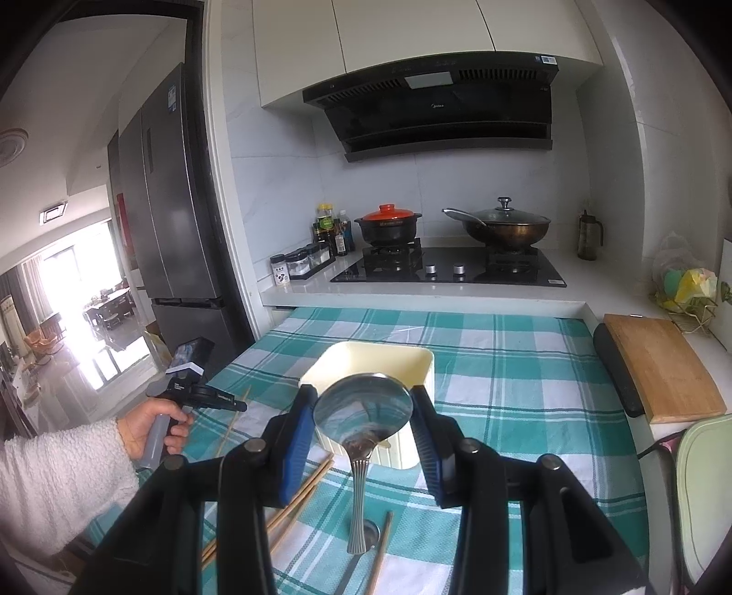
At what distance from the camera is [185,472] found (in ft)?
0.20

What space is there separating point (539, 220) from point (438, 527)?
2.797ft

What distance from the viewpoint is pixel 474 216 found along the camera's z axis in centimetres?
68.9

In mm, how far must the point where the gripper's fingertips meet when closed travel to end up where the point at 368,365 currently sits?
308

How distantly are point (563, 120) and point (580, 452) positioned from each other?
1.23 m

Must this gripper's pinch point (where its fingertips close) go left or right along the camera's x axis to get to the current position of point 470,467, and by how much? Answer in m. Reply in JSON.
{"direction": "right", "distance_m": 0.030}

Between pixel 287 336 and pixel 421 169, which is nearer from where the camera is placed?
pixel 287 336

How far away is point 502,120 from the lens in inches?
29.70

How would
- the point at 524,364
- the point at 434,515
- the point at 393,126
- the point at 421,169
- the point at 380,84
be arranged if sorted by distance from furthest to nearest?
the point at 421,169 > the point at 393,126 > the point at 380,84 > the point at 524,364 > the point at 434,515

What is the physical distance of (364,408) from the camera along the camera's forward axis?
0.11 meters

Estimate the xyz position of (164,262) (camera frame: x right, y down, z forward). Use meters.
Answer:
(-0.958, -0.264, 1.106)

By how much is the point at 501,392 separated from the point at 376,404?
41.9 centimetres

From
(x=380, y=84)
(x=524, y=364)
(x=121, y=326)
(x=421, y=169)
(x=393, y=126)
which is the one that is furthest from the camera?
(x=121, y=326)

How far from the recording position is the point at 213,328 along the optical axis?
1.12 meters

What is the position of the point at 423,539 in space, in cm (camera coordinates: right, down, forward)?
(7.2, 25.8, 24.4)

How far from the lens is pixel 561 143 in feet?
2.55

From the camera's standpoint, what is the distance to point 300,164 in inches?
44.31

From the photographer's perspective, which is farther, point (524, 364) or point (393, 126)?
point (393, 126)

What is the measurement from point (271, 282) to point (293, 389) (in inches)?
23.16

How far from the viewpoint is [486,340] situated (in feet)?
1.93

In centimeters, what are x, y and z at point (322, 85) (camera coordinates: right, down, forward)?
(-13.7, -80.8, 73.1)

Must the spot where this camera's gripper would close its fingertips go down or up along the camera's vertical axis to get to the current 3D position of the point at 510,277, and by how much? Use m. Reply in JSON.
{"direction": "up", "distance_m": 0.154}

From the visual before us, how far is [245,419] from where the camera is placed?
18.79 inches

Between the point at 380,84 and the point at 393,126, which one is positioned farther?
the point at 393,126

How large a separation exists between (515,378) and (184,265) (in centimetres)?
124.3

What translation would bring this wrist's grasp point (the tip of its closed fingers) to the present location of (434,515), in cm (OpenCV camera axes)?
(8.8, 20.5, 14.2)

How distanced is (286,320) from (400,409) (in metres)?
0.78
